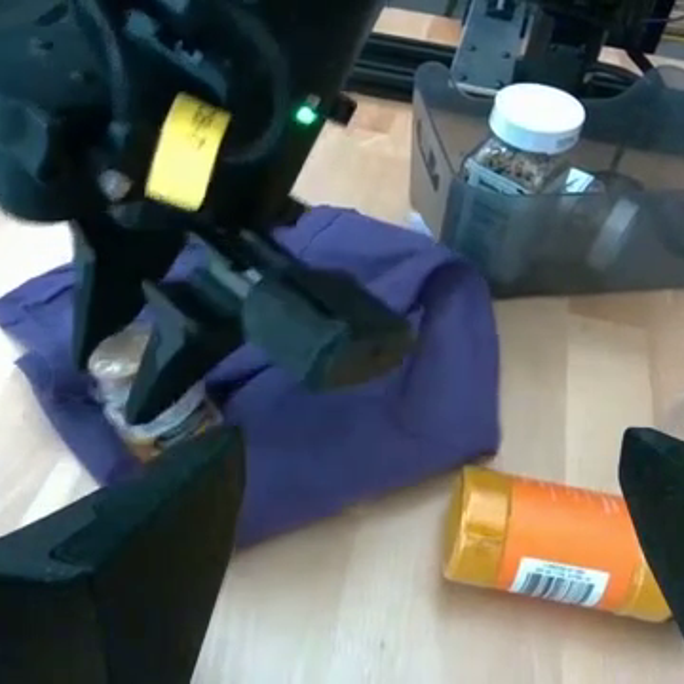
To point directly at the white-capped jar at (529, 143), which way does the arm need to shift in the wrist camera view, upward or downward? up
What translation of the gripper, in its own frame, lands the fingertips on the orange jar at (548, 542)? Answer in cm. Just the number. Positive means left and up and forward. -6.0, -9.4, 9.8
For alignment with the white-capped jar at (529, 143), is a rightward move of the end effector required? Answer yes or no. Yes
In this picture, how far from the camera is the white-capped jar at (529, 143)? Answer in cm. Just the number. 30.0
